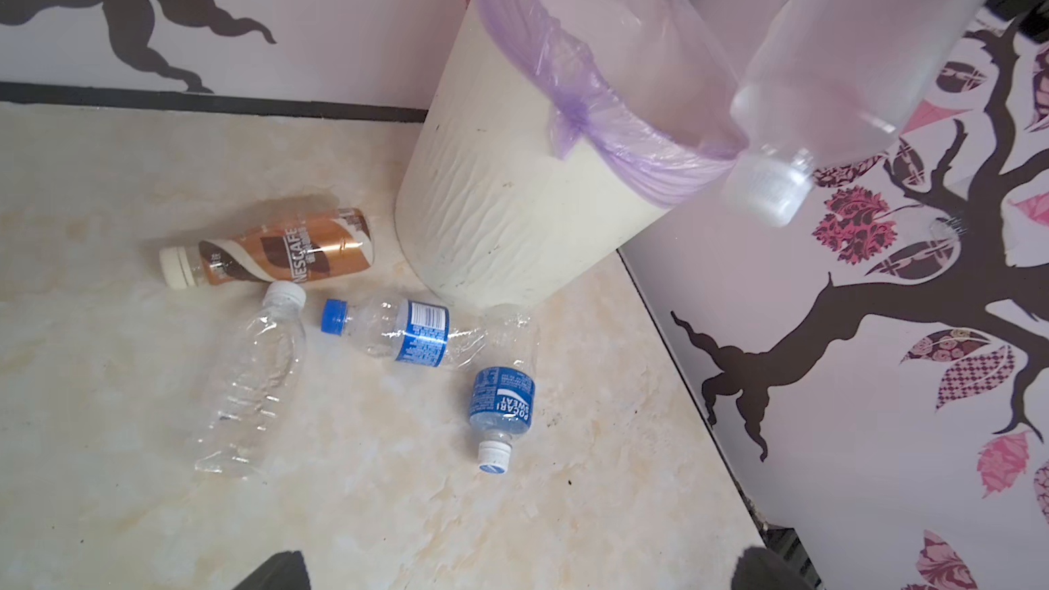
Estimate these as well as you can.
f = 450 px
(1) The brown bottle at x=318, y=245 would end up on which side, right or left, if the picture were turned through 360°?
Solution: Left
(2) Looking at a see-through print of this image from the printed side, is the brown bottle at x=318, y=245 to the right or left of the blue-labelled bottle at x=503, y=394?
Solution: Left
